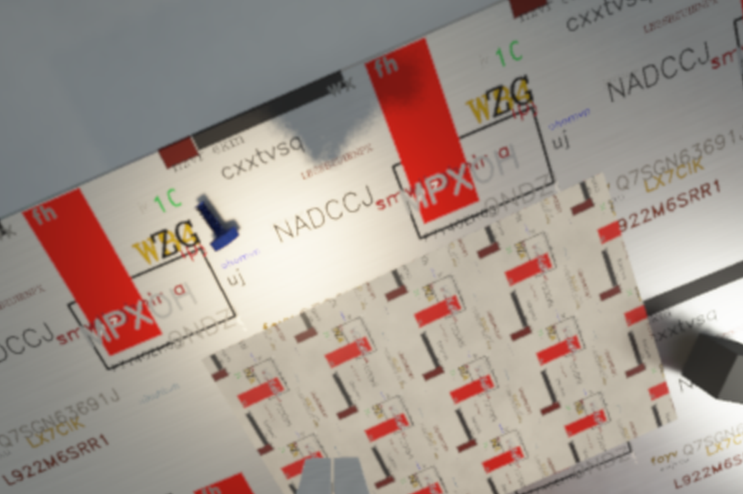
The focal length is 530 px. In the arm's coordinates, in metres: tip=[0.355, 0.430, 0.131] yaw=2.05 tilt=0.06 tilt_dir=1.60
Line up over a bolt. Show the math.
Bolt: at (216, 229)
Spot straight below the gripper: (310, 260)
Error right in the image: about -0.058 m
Error up in the image: about 0.025 m
Image right, in the arm's axes = (cos(yaw), sin(yaw)) = (cos(2.05), sin(2.05)) = (-0.461, 0.887)
Image up, in the arm's axes = (-sin(yaw), cos(yaw)) = (-0.887, -0.461)
Move = error right * image right + error up * image up = -0.058 * (-0.461, 0.887) + 0.025 * (-0.887, -0.461) = (0.005, -0.063) m
Target = tip + move = (0.355, 0.430) + (0.005, -0.063) = (0.360, 0.367) m
Distance to move = sqrt(0.005^2 + (-0.063)^2) = 0.063 m
Lined up before the move (within 0.02 m)? 0.063 >= 0.02, so no
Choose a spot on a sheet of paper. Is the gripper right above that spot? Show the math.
Sheet of paper: at (462, 366)
Spot straight below the gripper: (310, 260)
Error right in the image: about 0.106 m
Error up in the image: about -0.084 m
Image right, in the arm's axes = (cos(yaw), sin(yaw)) = (cos(2.05), sin(2.05)) = (-0.461, 0.887)
Image up, in the arm's axes = (-sin(yaw), cos(yaw)) = (-0.887, -0.461)
Move = error right * image right + error up * image up = 0.106 * (-0.461, 0.887) + (-0.084) * (-0.887, -0.461) = (0.026, 0.133) m
Target = tip + move = (0.355, 0.430) + (0.026, 0.133) = (0.381, 0.563) m
Distance to move = sqrt(0.026^2 + 0.133^2) = 0.136 m
Lined up (within 0.02 m)? 0.136 >= 0.02, so no
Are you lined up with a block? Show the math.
Block: at (725, 369)
Spot straight below the gripper: (310, 260)
Error right in the image: about 0.281 m
Error up in the image: about -0.078 m
Image right, in the arm's axes = (cos(yaw), sin(yaw)) = (cos(2.05), sin(2.05)) = (-0.461, 0.887)
Image up, in the arm's axes = (-sin(yaw), cos(yaw)) = (-0.887, -0.461)
Move = error right * image right + error up * image up = 0.281 * (-0.461, 0.887) + (-0.078) * (-0.887, -0.461) = (-0.060, 0.285) m
Target = tip + move = (0.355, 0.430) + (-0.060, 0.285) = (0.295, 0.715) m
Distance to move = sqrt((-0.060)^2 + 0.285^2) = 0.291 m
Lined up (within 0.02 m)? 0.291 >= 0.02, so no
